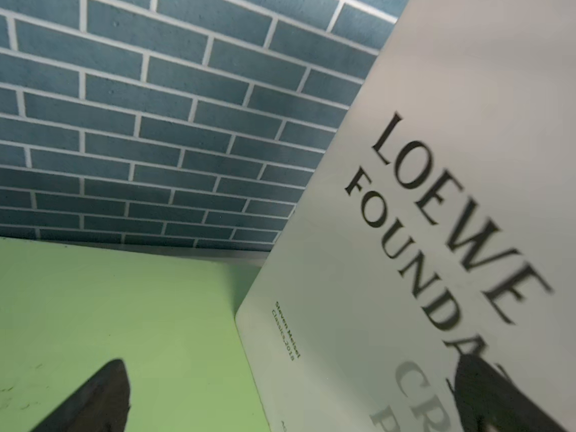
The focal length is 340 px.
* **fingertip-to-white LOEWE book at column 554, row 159 lateral offset:** 88 millimetres right.
* **gripper advance to level with the white LOEWE book at column 554, row 159:** 40 millimetres.
